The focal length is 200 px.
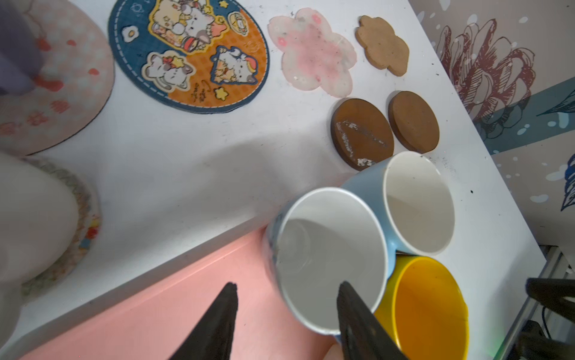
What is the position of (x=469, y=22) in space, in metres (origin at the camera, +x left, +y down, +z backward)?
(-0.404, -0.315, -0.443)

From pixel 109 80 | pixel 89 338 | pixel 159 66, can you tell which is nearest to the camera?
pixel 89 338

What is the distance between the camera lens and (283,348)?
0.656 feet

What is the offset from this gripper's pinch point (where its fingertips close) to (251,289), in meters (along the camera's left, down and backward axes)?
(0.035, 0.056, -0.107)

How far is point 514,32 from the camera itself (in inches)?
15.45

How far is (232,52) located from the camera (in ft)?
0.865

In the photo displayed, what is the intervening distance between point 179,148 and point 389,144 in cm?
29.2

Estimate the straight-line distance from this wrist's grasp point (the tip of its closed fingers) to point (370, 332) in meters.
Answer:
0.041

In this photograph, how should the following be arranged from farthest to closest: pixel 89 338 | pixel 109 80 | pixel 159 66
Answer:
pixel 159 66 > pixel 109 80 > pixel 89 338

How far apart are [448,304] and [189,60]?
1.158 feet

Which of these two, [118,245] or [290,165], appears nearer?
[118,245]

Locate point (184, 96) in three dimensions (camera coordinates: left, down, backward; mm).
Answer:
(114, -83, -227)

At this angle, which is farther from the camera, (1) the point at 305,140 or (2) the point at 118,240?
(1) the point at 305,140

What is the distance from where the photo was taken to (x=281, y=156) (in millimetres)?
255

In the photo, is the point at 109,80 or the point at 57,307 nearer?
the point at 57,307

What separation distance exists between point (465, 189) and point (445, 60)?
324 millimetres

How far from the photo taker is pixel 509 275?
0.358 m

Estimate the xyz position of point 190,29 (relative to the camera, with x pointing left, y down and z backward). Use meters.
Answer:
(0.119, -0.170, -0.250)

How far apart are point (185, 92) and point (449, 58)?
23.87 inches

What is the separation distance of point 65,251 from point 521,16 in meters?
0.740

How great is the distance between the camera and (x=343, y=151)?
278 mm

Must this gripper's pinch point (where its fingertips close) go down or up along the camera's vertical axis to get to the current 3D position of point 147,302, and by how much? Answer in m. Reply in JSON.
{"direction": "down", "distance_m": 0.050}

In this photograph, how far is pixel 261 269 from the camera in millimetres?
210

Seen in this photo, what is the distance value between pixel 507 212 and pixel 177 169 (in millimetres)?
596

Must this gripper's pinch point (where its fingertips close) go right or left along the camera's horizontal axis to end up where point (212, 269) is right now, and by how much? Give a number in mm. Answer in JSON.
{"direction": "left", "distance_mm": 71}

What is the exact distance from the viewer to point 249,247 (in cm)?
21.1

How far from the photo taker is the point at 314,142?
27.8 cm
